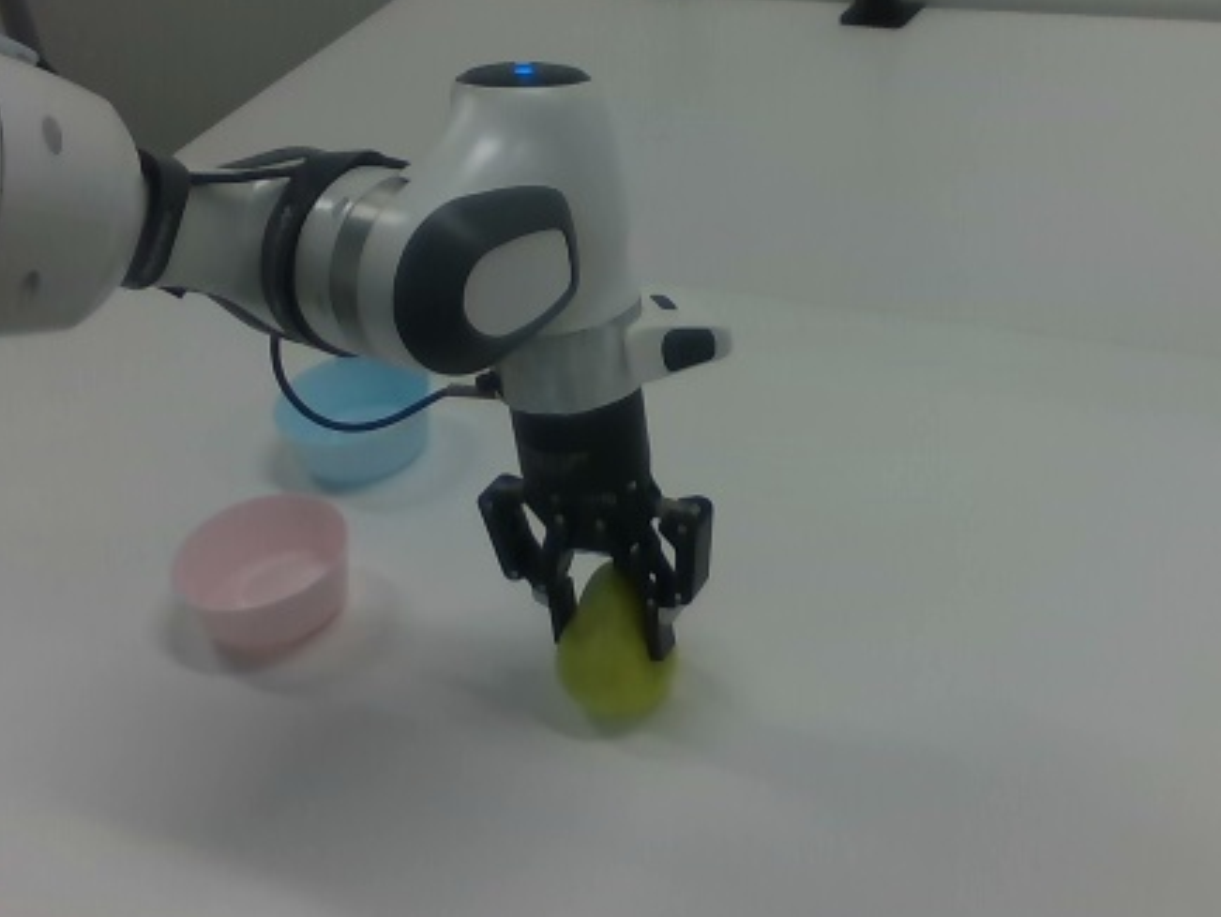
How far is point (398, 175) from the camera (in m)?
0.83
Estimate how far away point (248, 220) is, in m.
0.84
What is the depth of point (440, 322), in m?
0.80
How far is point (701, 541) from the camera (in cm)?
96.1
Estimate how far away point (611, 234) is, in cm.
87.9
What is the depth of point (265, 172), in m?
0.86
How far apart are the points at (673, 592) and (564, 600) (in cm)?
8.4
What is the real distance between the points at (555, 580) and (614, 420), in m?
0.13
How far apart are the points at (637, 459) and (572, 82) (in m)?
0.22
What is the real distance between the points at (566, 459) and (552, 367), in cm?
6.0
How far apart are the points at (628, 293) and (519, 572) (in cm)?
20.3
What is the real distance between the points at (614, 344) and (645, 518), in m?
0.11
